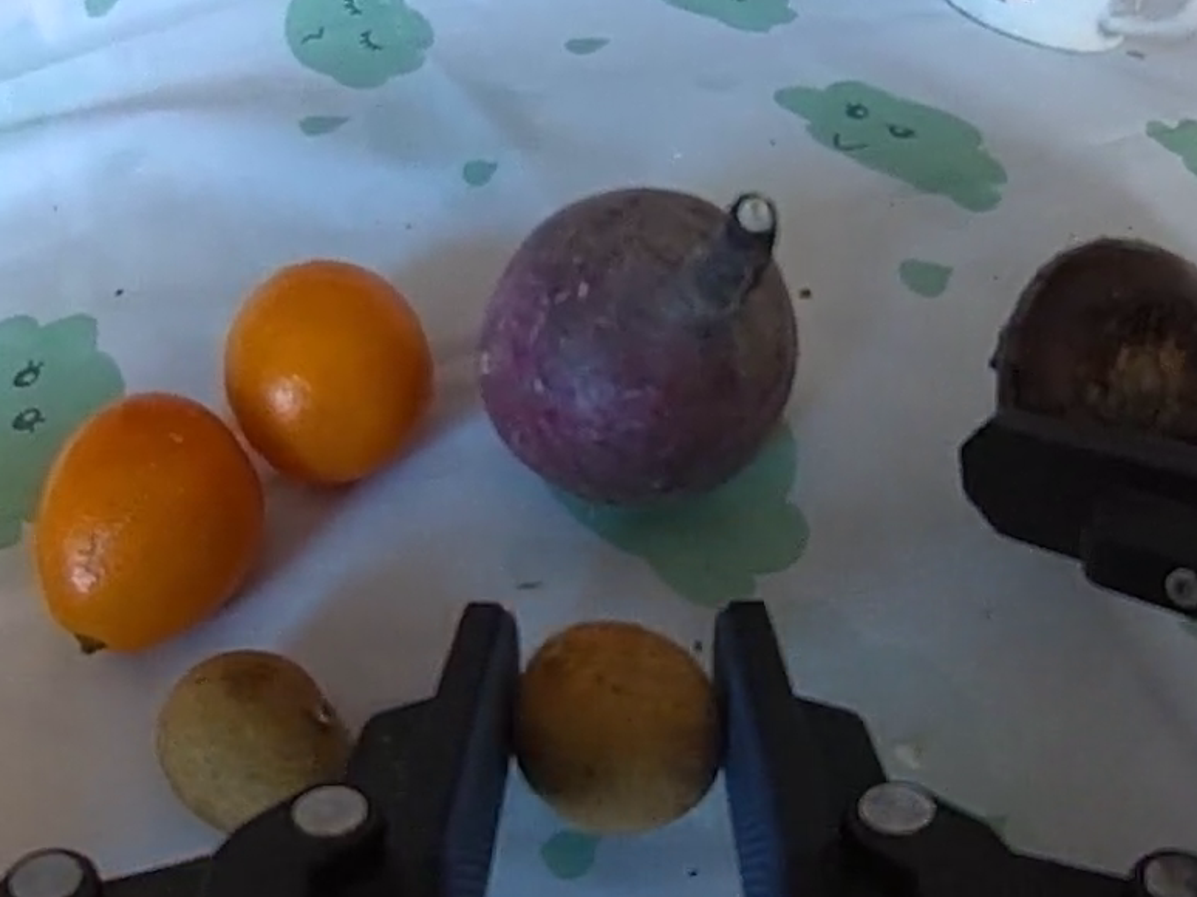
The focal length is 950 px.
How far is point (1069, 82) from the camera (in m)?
0.267
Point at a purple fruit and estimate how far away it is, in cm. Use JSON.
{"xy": [636, 350], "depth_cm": 13.1}
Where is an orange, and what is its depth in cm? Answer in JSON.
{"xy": [327, 344], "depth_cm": 14.7}
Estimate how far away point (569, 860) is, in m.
0.118
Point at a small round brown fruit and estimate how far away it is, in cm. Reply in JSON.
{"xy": [610, 713], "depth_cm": 10.1}
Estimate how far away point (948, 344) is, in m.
0.183
